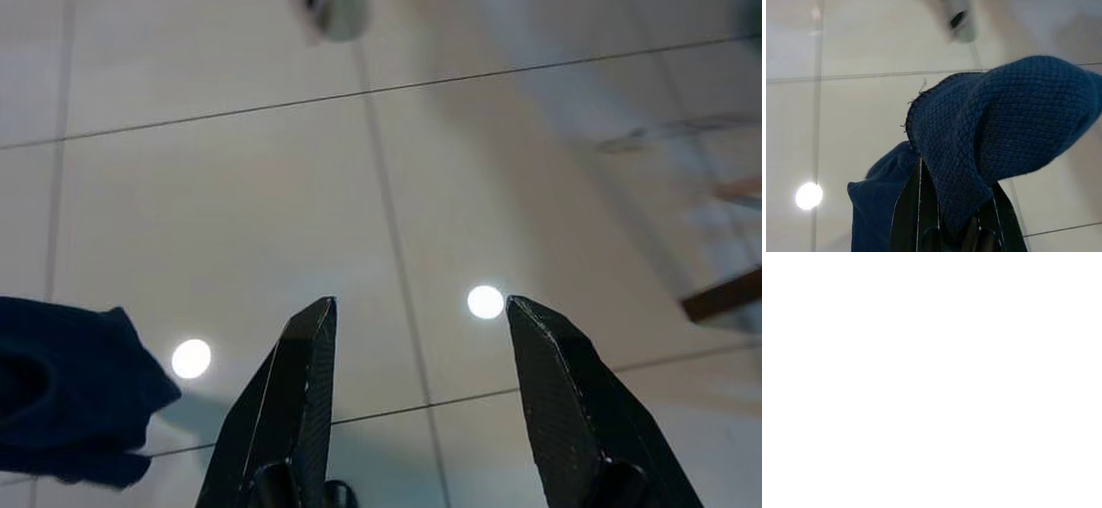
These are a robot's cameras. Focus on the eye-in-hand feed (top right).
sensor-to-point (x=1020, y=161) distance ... 6.4cm.
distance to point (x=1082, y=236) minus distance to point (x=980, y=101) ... 74.3cm.
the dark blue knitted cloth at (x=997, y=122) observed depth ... 6.3cm.
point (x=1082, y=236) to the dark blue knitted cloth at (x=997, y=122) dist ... 92.8cm.
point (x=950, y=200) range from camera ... 6.9cm.
